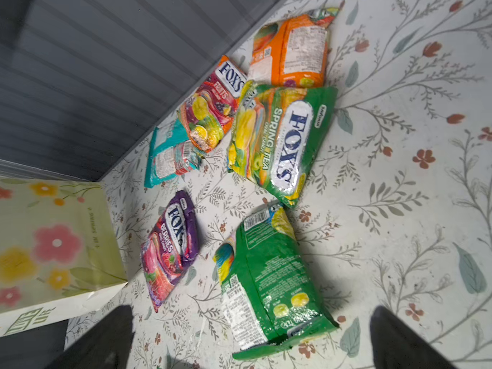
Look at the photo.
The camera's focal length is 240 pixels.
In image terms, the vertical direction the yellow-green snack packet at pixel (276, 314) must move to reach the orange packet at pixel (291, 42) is up.
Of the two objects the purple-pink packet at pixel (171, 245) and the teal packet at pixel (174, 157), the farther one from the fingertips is the teal packet.
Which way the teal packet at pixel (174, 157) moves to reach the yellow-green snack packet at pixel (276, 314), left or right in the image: right.
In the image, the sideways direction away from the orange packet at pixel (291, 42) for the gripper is left.
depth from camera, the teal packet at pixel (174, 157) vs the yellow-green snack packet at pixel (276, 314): farther
